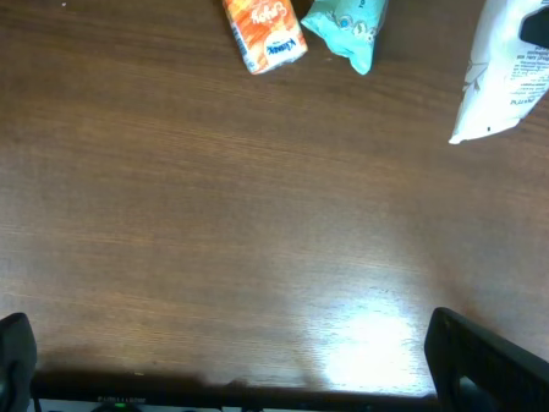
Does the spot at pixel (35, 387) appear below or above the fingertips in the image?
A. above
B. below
B
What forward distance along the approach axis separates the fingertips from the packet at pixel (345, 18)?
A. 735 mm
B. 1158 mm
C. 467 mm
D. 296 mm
D
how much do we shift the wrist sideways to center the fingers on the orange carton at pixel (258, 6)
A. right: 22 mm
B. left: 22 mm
A
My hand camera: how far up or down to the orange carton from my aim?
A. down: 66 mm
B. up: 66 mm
B
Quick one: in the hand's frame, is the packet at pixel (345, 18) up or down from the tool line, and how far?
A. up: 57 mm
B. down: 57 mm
A
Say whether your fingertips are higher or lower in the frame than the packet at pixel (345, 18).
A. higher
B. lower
B
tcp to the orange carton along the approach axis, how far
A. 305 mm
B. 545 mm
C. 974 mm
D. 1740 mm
A
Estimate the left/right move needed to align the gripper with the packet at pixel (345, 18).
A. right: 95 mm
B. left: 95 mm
A
